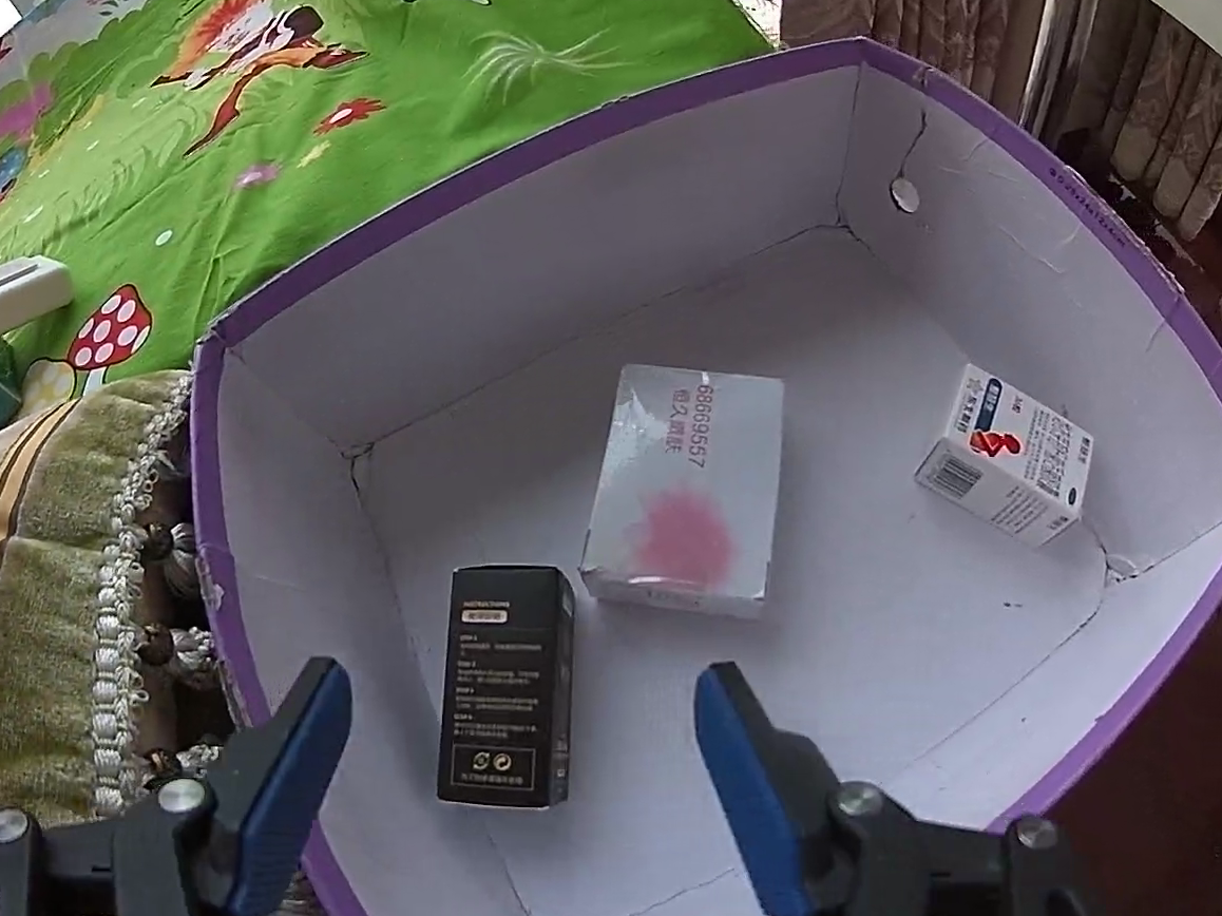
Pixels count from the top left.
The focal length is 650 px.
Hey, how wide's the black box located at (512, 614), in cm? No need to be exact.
approximately 4 cm
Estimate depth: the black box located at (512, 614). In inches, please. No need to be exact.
approximately 9 in
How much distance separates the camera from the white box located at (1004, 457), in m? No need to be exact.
approximately 0.19 m
